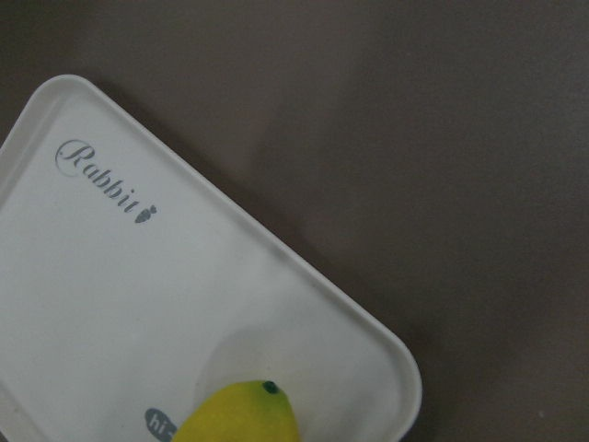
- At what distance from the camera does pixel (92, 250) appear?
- 280mm
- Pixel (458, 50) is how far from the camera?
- 221mm
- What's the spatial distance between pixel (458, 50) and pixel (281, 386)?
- 207mm
